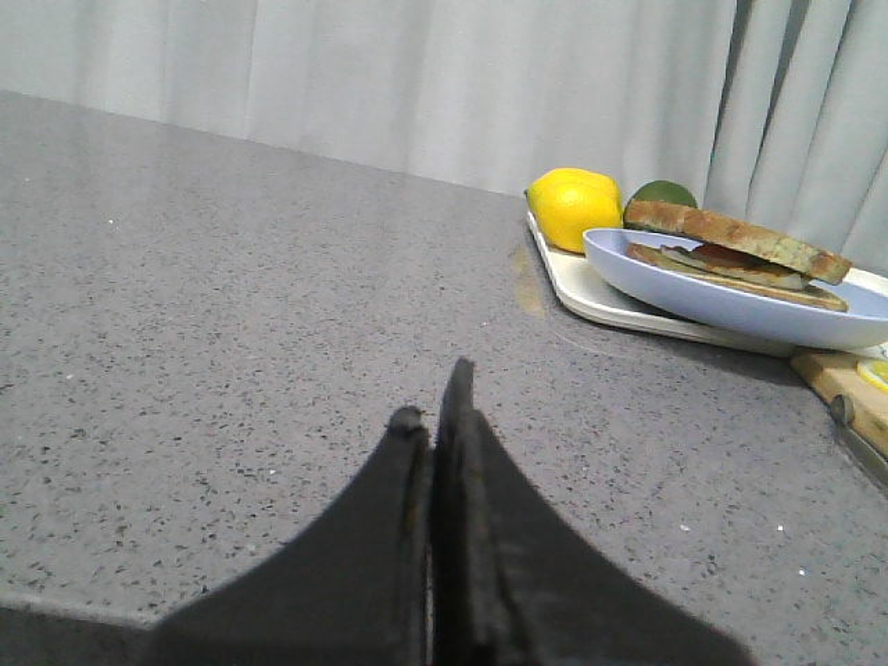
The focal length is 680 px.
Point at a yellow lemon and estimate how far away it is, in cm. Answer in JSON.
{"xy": [565, 207], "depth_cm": 56.7}
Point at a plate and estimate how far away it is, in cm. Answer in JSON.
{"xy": [719, 305], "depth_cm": 40.2}
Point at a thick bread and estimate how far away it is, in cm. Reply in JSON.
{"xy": [652, 215], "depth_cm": 49.9}
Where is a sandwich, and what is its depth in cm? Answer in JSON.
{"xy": [741, 255], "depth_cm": 48.1}
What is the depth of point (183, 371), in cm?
29.9
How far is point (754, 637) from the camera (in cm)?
22.0
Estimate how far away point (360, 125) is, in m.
0.755
